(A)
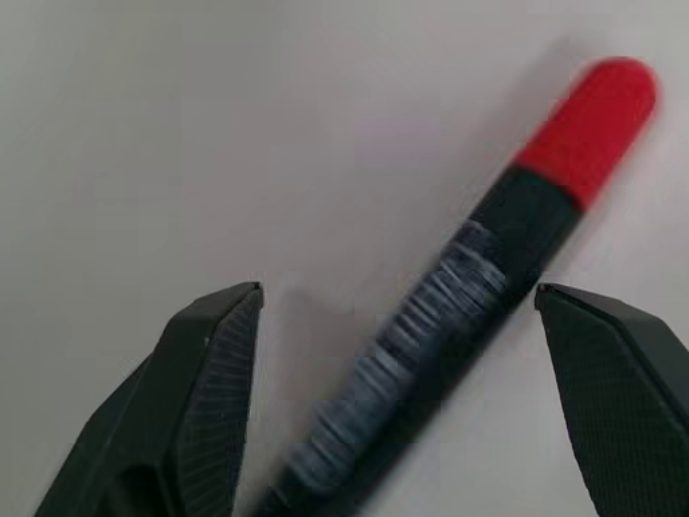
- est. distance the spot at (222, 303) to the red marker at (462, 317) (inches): 1.7
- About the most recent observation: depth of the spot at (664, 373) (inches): 2.6
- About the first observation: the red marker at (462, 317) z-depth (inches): 3.8
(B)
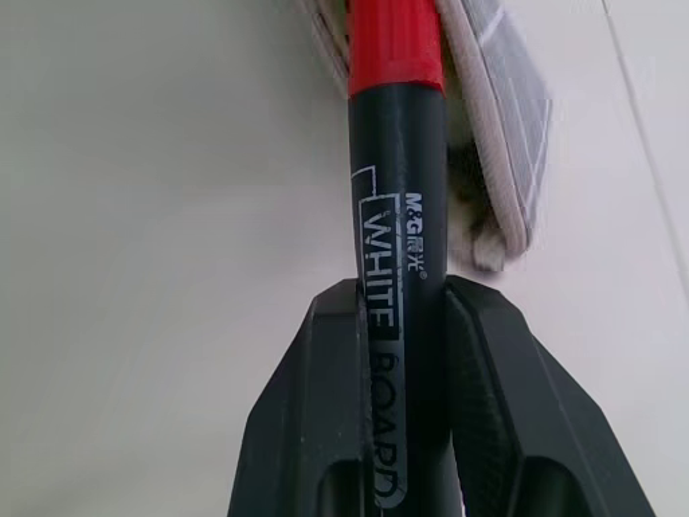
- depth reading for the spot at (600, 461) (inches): 2.3
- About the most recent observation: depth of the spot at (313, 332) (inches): 2.9
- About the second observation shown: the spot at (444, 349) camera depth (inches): 3.4
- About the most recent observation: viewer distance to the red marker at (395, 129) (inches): 3.5
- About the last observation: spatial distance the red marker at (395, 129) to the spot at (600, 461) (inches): 2.3
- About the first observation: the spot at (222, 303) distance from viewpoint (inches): 3.3
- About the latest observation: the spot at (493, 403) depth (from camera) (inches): 2.5
